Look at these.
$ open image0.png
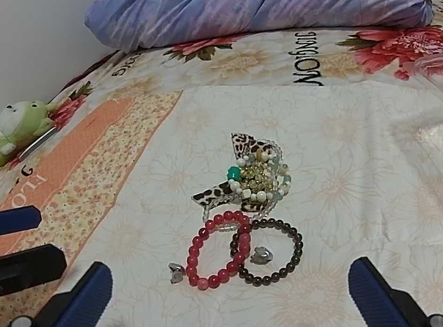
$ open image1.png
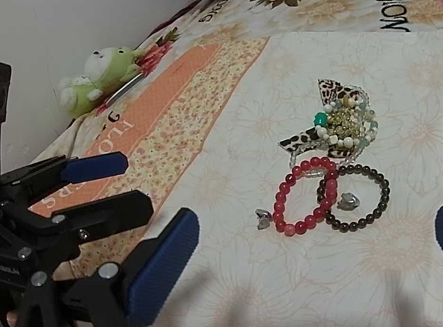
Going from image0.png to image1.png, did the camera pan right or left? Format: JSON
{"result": "left"}
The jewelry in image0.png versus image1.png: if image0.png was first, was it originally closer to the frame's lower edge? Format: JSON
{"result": "yes"}
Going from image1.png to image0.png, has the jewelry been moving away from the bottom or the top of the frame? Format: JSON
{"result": "the top"}
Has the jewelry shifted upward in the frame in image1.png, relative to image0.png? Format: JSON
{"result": "yes"}
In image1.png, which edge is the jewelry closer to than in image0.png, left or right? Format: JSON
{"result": "right"}
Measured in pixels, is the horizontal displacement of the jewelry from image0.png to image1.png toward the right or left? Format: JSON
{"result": "right"}
